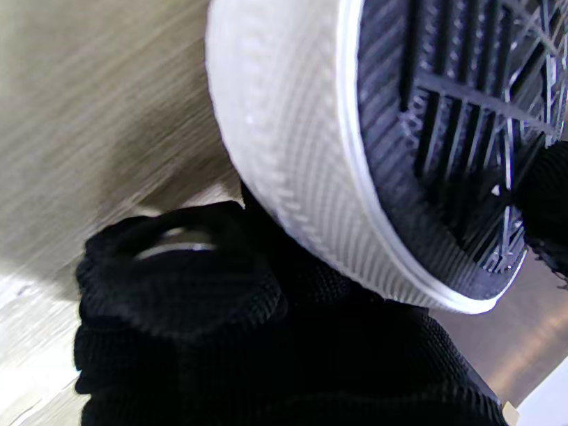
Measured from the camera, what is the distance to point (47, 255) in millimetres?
91

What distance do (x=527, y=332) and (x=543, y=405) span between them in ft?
0.250

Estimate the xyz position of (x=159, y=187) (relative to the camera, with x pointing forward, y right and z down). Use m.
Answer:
(0.097, -0.030, -0.006)

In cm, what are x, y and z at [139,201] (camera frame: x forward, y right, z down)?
(9.6, -3.5, -0.3)

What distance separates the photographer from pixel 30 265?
0.298 feet

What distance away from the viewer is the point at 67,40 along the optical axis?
0.056 m

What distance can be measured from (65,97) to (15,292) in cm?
5.5

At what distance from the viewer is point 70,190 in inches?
3.17

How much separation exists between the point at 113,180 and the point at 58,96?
25 millimetres

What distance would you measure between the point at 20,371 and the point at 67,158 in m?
0.085

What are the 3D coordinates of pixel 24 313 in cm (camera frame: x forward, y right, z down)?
(10.3, -6.4, 2.5)

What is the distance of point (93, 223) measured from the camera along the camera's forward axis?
0.302ft

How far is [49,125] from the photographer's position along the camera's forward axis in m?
0.066

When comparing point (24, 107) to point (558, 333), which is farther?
point (558, 333)

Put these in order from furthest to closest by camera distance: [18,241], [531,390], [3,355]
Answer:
[531,390]
[3,355]
[18,241]

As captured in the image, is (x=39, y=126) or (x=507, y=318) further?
(x=507, y=318)

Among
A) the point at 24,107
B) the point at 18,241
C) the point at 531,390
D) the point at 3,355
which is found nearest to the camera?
the point at 24,107

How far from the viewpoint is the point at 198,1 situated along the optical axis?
0.211 feet

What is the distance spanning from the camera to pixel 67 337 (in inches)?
4.99

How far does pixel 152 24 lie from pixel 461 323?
48.1cm

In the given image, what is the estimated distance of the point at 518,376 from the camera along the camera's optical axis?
0.416 meters
